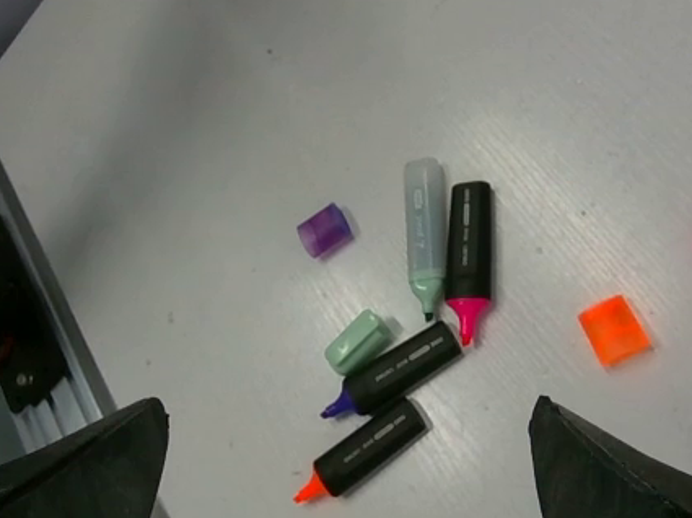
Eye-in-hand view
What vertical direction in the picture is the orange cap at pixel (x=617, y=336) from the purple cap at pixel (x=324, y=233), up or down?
down
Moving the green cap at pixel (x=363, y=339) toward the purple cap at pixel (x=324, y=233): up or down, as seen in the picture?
up
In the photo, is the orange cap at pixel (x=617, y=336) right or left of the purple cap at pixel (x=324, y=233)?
right
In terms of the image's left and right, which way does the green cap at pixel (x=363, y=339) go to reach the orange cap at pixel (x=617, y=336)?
right
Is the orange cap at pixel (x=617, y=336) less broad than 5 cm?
yes
